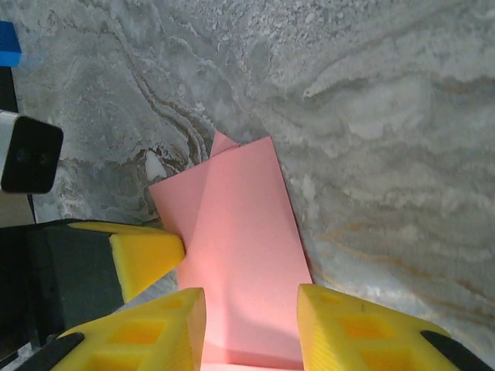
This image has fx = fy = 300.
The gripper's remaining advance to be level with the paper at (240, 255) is two inches.
